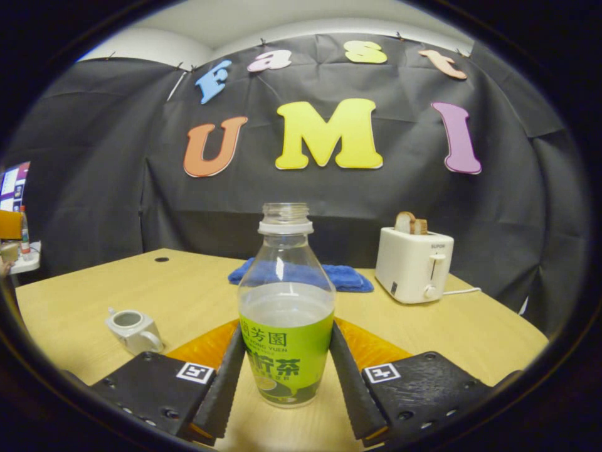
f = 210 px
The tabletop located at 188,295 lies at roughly 37.4 cm from the camera.
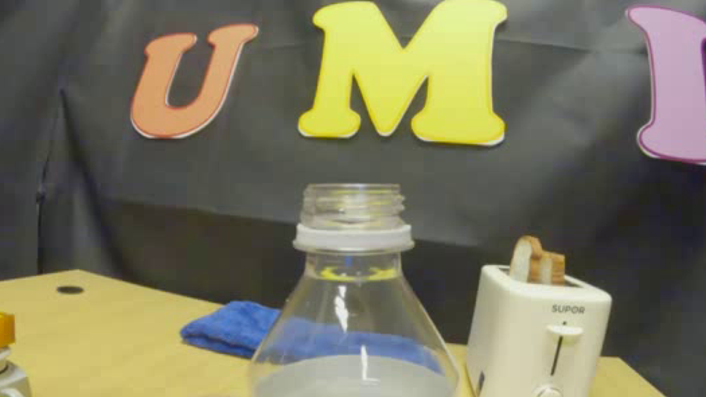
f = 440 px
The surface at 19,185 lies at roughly 96.2 cm from the camera.
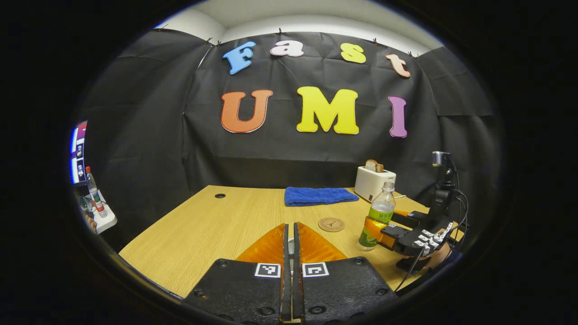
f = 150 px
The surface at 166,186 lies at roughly 59.3 cm from the camera.
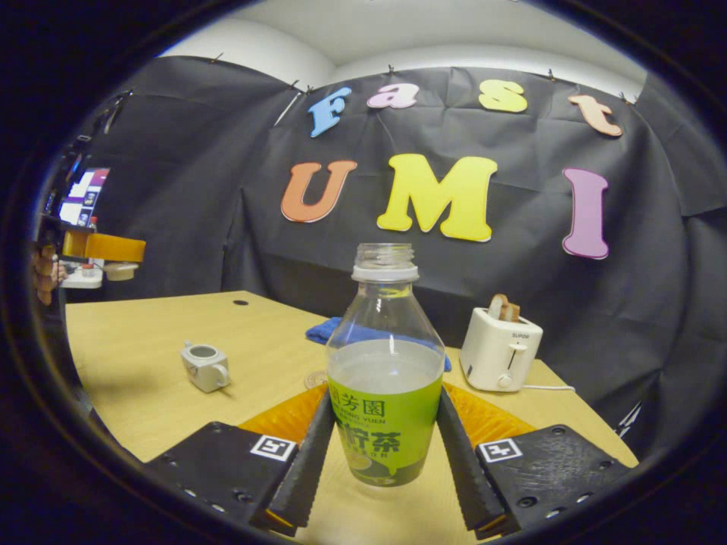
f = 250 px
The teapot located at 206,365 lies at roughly 27.2 cm from the camera.
